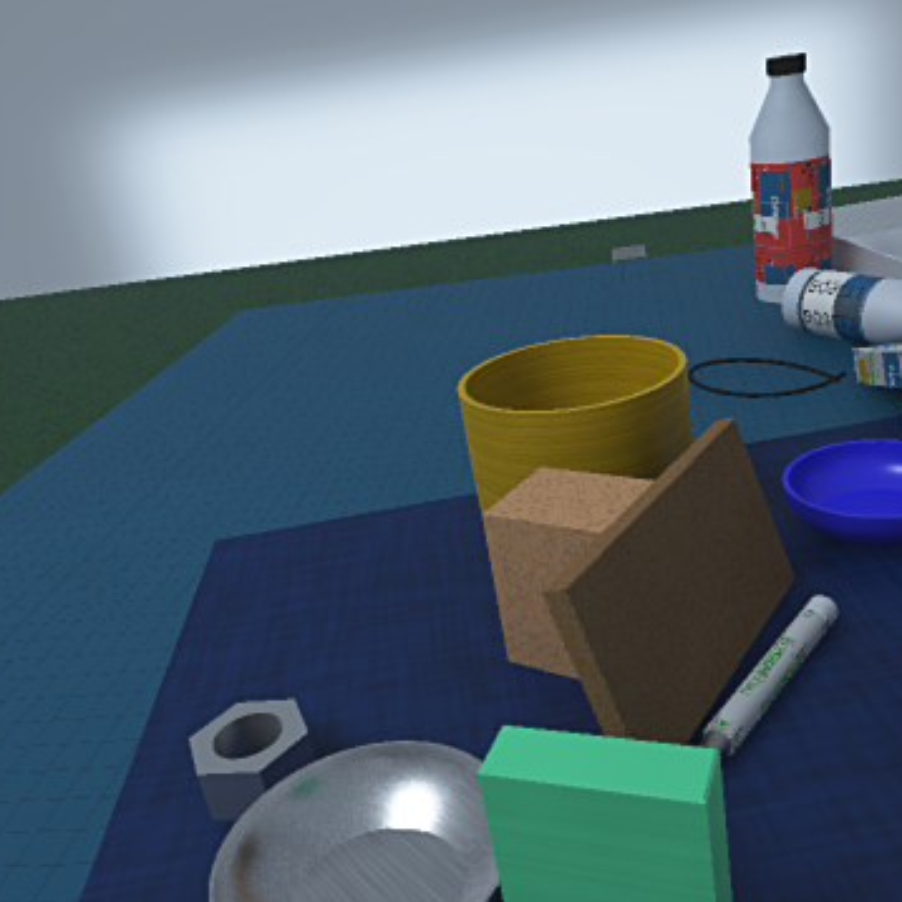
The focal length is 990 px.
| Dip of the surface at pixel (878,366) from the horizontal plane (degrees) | 90 |
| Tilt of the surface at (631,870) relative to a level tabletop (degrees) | 90 |
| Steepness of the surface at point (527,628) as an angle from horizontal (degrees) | 90 |
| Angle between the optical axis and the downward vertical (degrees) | 68 |
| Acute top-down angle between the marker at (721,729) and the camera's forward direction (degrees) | 45 |
